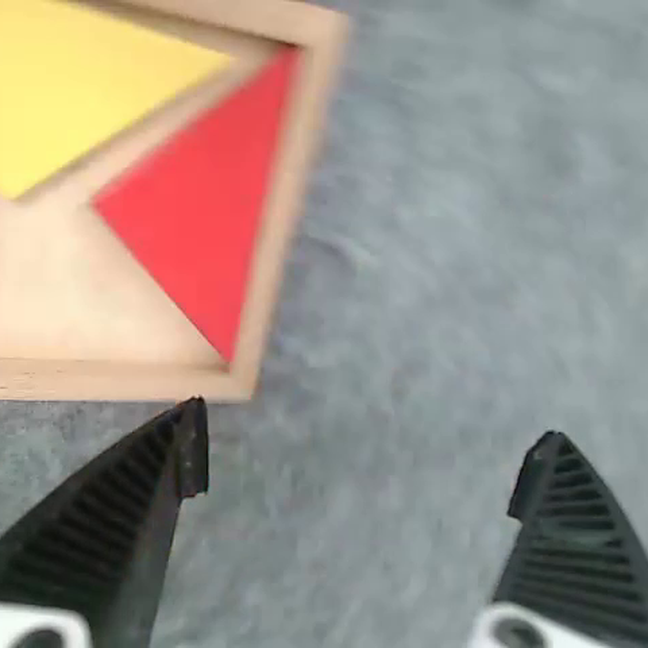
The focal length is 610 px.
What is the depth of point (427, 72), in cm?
18.9
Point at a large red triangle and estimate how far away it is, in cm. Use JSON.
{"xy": [184, 208], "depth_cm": 17.8}
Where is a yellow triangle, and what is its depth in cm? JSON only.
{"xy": [31, 81], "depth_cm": 15.9}
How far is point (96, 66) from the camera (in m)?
0.16
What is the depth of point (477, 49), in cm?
19.0
